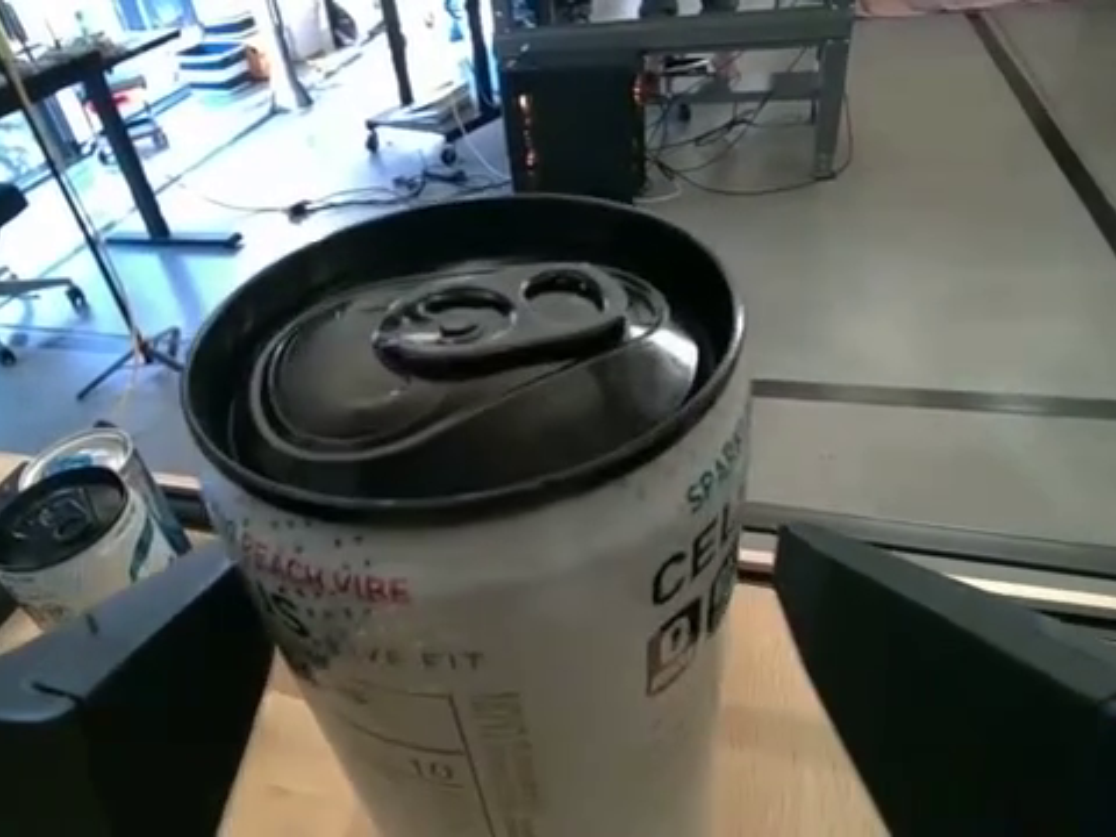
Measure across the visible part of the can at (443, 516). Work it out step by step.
Physical size ≈ 4.9 cm
Endpoints: (210, 516), (740, 516)
Apparent size = 740 - 210 = 530 px
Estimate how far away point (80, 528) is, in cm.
28.4
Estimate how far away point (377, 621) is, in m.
0.063
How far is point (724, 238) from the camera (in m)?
2.514
